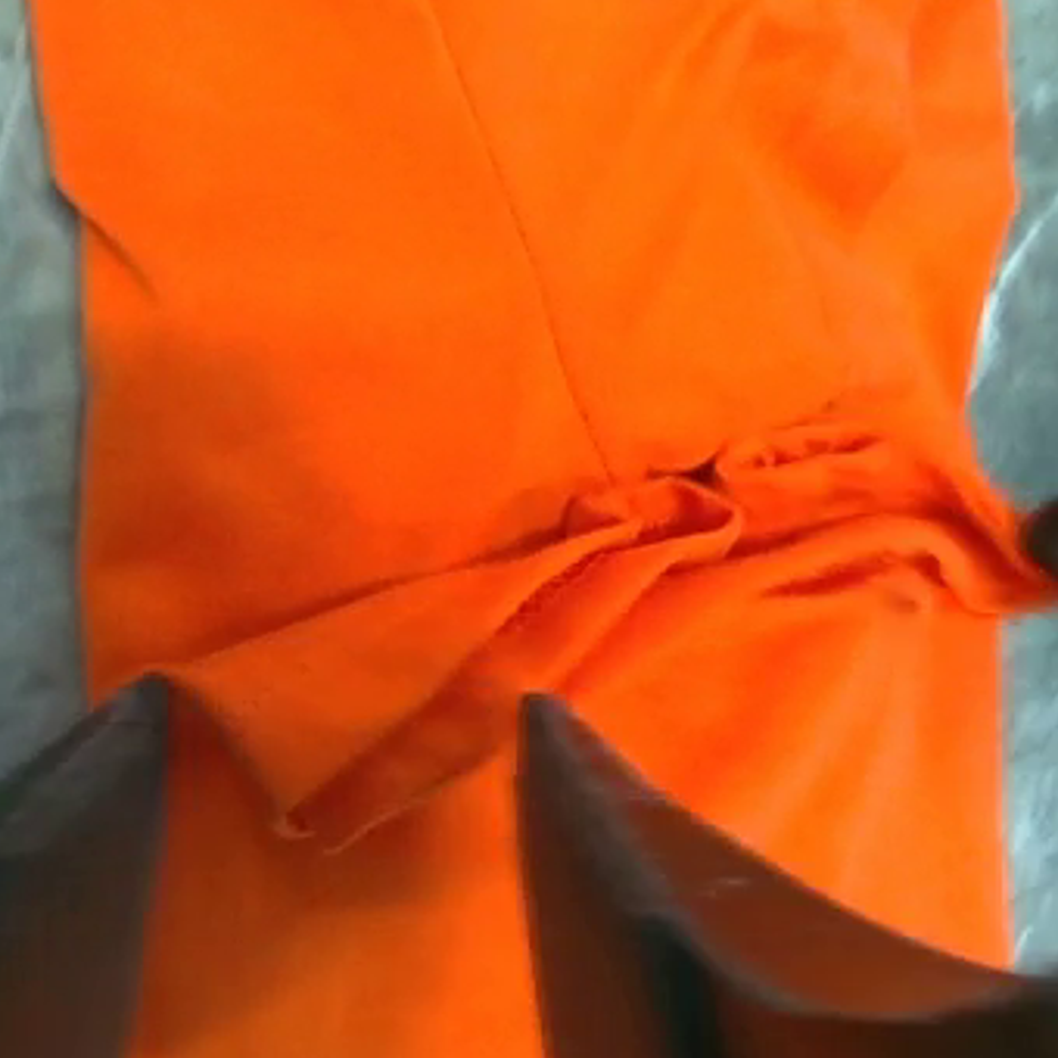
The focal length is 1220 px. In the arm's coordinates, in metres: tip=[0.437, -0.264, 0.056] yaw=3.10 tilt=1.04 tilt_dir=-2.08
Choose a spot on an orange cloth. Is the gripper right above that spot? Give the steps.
Orange cloth: at (533, 172)
Going straight down, the gripper lands at: (290, 707)
Gap right in the picture ~ 0.048 m
Gap up in the picture ~ 0.080 m
Picture right, in the arm's axes = (cos(yaw), sin(yaw)) = (cos(3.10), sin(3.10)) = (-0.999, 0.042)
Picture up, in the arm's axes = (-sin(yaw), cos(yaw)) = (-0.042, -0.999)
Move = gap right * picture right + gap up * picture up = 0.048 * (-0.999, 0.042) + 0.080 * (-0.042, -0.999) = (-0.051, -0.078) m
Goal = tip + move = (0.437, -0.264) + (-0.051, -0.078) = (0.386, -0.342) m
Length of the move = sqrt((-0.051)**2 + (-0.078)**2) = 0.093 m
Lined up (within 0.02 m)? 0.093 >= 0.02, so no
